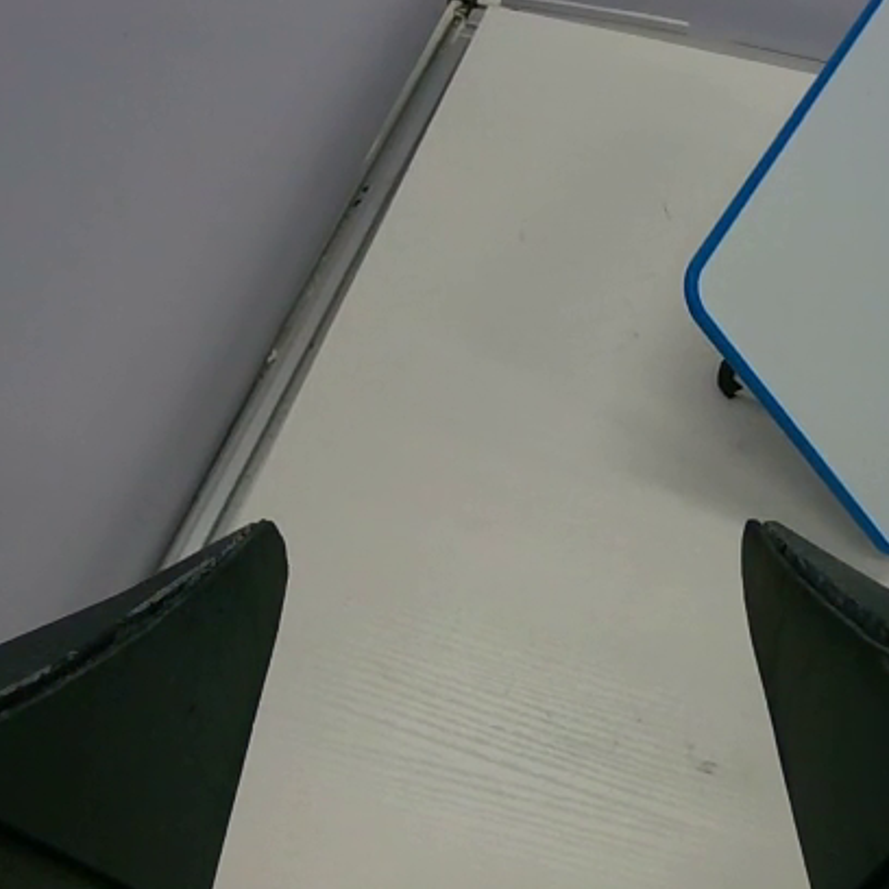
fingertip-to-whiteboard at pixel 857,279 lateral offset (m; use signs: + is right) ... 0.17
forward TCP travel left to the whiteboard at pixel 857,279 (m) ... 0.29
